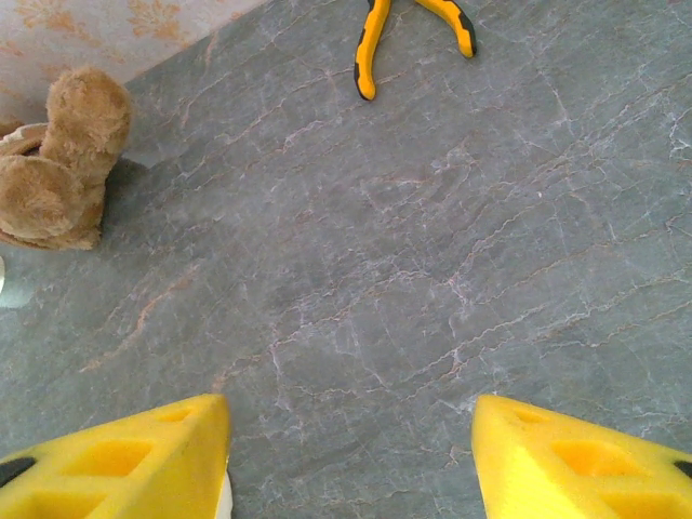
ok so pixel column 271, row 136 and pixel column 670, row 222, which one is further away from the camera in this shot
Pixel column 271, row 136

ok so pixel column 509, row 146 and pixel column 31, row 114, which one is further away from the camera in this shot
Pixel column 31, row 114

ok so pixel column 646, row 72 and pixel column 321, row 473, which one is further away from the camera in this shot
Pixel column 321, row 473

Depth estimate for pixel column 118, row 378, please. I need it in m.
0.397 metres

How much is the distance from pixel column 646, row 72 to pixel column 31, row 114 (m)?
0.632 metres

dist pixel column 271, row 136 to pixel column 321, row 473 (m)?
0.265 metres

